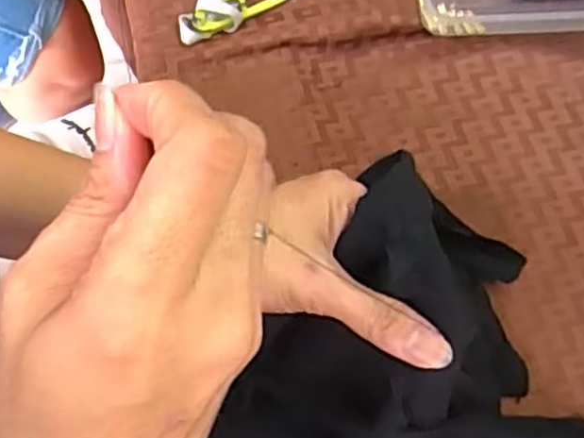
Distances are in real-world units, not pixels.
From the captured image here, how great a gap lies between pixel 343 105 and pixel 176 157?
33.2cm

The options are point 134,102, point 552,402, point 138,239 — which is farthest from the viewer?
point 552,402

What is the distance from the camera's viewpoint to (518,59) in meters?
0.51

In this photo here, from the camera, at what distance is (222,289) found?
0.17 metres

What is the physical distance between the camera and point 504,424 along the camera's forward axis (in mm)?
420

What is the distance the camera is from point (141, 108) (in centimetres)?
17.6

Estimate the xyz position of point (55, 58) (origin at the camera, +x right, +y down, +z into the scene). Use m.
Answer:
(-0.244, -0.166, 0.678)

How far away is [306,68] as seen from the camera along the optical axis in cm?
47.7

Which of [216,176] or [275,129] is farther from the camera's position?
[275,129]

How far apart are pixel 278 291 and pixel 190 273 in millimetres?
141

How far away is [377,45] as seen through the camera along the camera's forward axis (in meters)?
0.50

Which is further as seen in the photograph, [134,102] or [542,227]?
[542,227]

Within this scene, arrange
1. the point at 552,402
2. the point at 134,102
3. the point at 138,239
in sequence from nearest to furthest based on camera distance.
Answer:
the point at 138,239, the point at 134,102, the point at 552,402

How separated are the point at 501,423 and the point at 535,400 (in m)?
0.04

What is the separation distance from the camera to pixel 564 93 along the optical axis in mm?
509

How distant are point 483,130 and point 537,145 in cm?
3.6

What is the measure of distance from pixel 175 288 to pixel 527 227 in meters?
0.37

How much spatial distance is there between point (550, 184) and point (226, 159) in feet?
1.23

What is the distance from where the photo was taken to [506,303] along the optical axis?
0.46 metres

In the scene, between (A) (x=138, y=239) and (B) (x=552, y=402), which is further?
(B) (x=552, y=402)

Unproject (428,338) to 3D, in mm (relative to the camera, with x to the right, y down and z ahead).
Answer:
(54, 48, 309)

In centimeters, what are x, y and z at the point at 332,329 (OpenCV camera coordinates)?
(1.7, 5.2, 35.0)

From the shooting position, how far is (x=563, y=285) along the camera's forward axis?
0.48 meters
